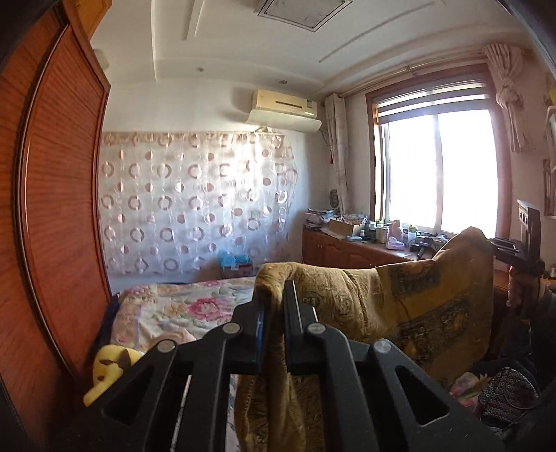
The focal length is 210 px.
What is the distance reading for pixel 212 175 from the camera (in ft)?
6.85

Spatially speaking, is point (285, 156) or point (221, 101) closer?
point (221, 101)

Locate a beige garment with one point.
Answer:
(174, 336)

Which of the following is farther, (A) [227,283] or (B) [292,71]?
(B) [292,71]

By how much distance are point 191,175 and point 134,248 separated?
0.95 meters

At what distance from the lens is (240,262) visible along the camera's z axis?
221.3 cm

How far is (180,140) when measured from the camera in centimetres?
187.4

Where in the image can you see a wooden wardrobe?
(52, 216)

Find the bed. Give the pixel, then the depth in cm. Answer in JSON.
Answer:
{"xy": [181, 306], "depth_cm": 118.3}

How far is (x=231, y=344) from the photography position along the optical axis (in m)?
0.07

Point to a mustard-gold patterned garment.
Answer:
(410, 303)

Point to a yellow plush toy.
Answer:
[108,365]

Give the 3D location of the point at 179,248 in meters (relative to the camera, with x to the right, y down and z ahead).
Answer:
(-0.991, 0.175, 2.043)

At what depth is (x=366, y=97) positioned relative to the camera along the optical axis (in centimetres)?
194.5

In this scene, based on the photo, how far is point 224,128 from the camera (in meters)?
2.07

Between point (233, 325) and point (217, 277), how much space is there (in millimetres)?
2309

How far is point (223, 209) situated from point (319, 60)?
1.89m

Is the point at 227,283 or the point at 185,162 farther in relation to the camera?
the point at 185,162

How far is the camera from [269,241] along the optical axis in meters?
2.46

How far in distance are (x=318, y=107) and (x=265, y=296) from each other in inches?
114.72

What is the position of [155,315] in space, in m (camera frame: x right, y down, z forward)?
(-0.698, 0.488, 1.026)

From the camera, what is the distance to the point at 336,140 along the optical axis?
89.65 inches
